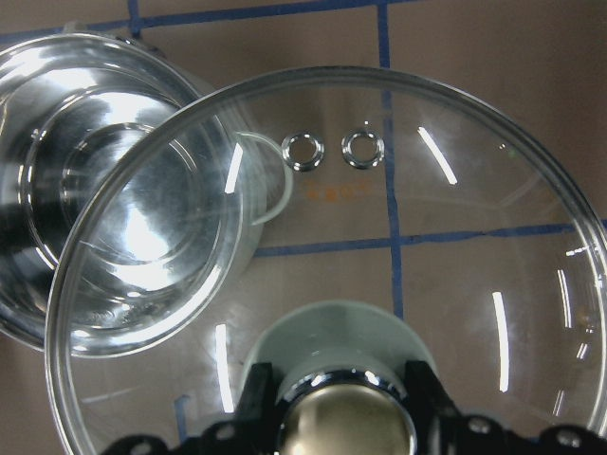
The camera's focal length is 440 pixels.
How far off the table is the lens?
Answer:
44.9 centimetres
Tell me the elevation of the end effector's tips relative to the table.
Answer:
29.7 centimetres
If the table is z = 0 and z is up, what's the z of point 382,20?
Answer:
0.0 centimetres
